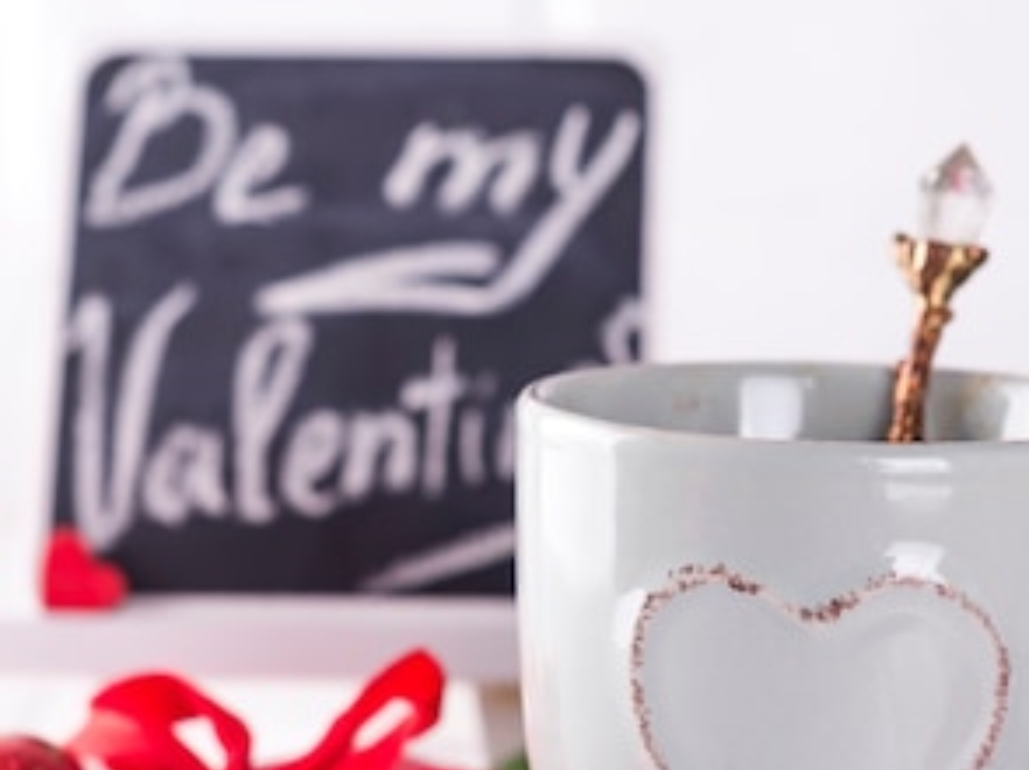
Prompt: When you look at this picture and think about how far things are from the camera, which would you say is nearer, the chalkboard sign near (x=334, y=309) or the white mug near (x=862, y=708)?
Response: white mug

